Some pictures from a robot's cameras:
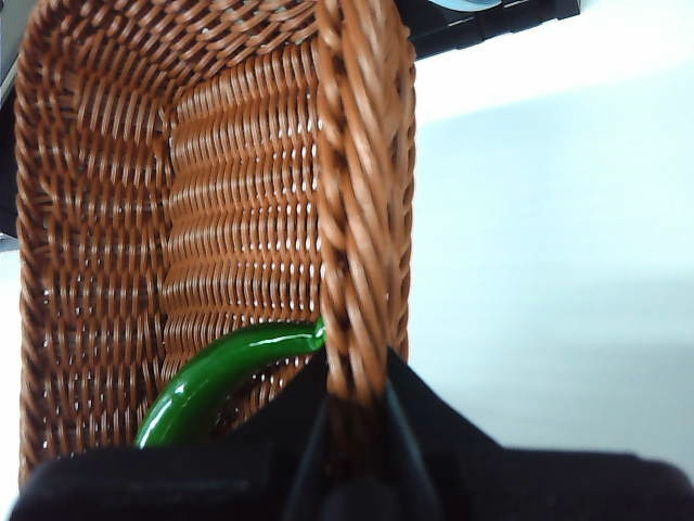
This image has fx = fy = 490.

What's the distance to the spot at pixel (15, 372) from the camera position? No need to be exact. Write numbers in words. twenty-three inches
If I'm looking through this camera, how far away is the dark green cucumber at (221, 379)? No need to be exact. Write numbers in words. seven inches
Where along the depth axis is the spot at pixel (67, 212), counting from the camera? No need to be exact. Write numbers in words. nine inches
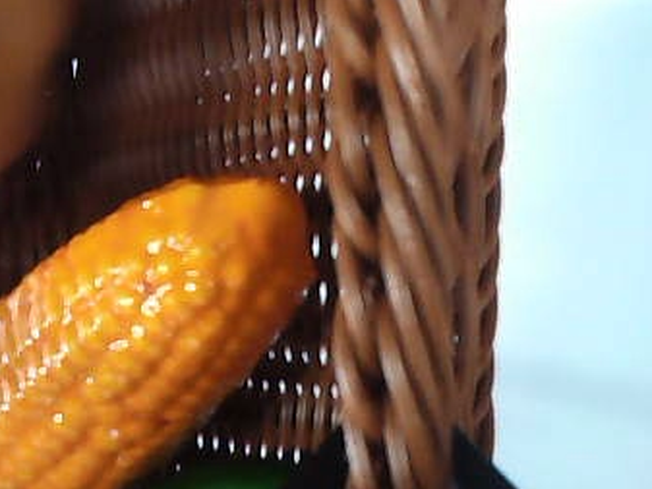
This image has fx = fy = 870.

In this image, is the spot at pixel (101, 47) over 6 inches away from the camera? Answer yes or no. yes
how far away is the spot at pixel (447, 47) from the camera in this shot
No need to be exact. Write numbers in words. four inches
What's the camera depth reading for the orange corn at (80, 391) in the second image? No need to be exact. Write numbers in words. six inches
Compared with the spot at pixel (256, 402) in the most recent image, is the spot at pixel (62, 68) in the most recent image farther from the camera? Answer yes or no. yes
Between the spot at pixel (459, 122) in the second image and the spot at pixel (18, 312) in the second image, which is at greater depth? the spot at pixel (18, 312) in the second image
